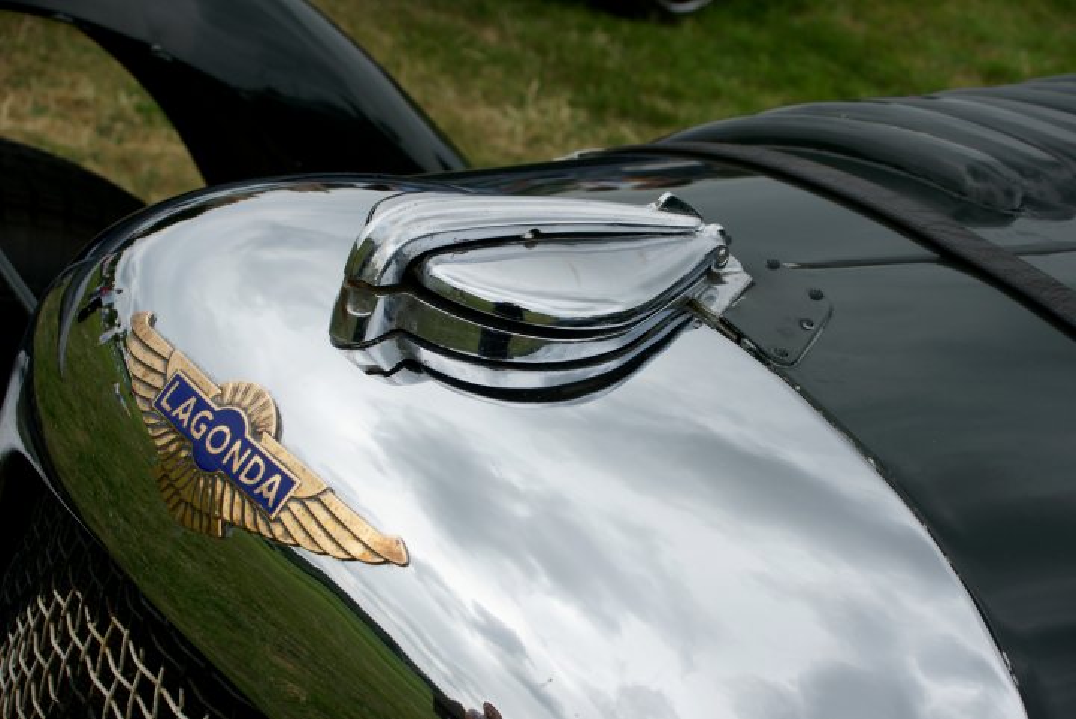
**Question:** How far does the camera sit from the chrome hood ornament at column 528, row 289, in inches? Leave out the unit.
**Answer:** 27.6

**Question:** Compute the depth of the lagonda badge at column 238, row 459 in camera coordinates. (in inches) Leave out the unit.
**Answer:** 27.4

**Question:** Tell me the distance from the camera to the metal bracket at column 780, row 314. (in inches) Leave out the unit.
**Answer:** 29.4

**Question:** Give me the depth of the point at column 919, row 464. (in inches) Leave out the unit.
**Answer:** 26.9

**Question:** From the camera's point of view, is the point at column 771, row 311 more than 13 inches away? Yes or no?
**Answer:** yes

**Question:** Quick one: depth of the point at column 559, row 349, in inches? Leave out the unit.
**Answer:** 27.7

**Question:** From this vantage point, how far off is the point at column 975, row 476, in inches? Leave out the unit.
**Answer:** 26.8

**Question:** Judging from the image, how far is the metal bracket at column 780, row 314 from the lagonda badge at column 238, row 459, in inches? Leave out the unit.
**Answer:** 8.5

